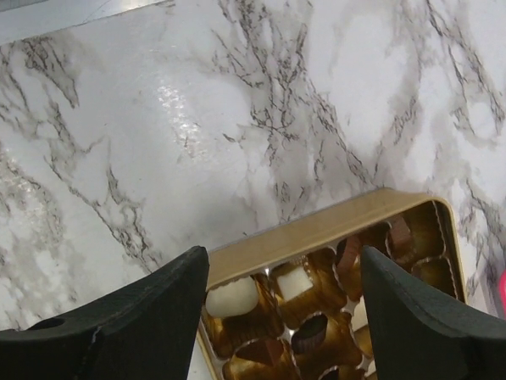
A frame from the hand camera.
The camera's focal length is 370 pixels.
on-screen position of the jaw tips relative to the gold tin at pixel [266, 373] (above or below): Above.
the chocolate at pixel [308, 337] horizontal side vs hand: Right.
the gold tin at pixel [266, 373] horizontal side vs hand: Left.
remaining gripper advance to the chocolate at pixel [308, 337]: 7 millimetres.
